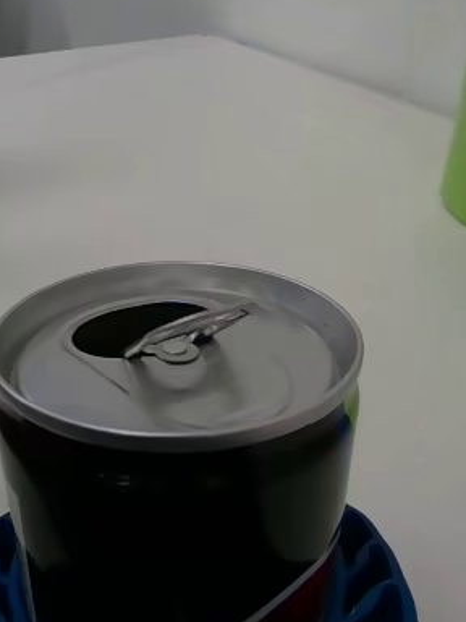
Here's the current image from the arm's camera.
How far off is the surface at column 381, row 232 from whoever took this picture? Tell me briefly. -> It's 395 millimeters away.
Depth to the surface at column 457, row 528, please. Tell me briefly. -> Close to 218 millimeters.
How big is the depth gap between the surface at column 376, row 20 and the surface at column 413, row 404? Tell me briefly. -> 363 millimeters.
